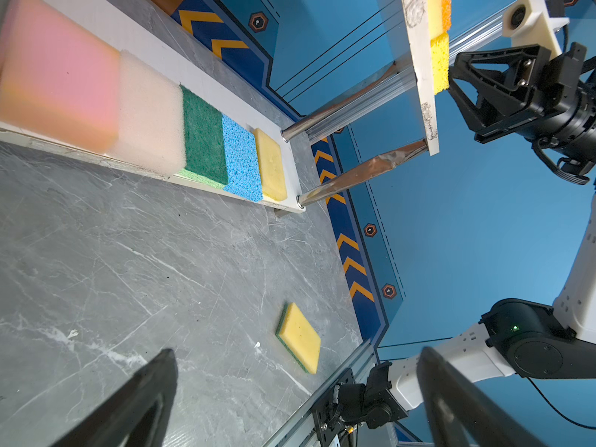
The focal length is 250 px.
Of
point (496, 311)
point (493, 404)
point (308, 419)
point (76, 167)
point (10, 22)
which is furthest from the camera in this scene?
point (308, 419)

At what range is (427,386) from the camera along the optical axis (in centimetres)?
9.0

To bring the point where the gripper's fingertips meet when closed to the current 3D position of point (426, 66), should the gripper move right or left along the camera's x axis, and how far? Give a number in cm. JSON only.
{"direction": "right", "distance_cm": 11.9}

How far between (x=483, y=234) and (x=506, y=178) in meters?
0.156

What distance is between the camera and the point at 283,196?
46.4cm

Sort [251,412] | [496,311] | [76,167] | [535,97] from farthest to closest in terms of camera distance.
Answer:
1. [496,311]
2. [251,412]
3. [76,167]
4. [535,97]

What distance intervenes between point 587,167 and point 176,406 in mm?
537

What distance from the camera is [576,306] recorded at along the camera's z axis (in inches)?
12.62

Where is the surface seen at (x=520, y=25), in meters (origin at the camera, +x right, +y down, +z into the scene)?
(0.254, -0.211, 0.282)

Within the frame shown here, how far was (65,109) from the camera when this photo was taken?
0.636ft

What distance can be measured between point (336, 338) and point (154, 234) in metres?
0.504

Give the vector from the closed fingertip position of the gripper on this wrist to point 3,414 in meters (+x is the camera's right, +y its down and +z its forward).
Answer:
(-0.216, 0.082, 0.092)

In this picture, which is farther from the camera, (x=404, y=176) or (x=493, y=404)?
(x=404, y=176)

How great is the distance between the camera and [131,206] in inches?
12.16

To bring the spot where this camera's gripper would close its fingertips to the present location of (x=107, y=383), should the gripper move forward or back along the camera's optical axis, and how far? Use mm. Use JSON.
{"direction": "forward", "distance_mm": 147}

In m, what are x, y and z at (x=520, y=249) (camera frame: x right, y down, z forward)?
(0.592, 0.065, 0.665)

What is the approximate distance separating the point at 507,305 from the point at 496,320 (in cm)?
2.9

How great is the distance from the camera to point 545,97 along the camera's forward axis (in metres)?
0.248

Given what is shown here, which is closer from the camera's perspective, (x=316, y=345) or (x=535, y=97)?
(x=535, y=97)

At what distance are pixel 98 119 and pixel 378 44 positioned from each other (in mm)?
743

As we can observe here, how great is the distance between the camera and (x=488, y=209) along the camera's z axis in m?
0.708

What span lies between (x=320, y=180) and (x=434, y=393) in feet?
3.012

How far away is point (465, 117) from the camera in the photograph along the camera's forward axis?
0.988ft

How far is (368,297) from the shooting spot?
847mm

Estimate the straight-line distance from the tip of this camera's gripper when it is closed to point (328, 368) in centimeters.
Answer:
55.0

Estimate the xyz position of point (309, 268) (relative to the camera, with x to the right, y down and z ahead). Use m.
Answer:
(0.028, 0.106, 0.642)

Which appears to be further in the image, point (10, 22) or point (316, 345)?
point (316, 345)
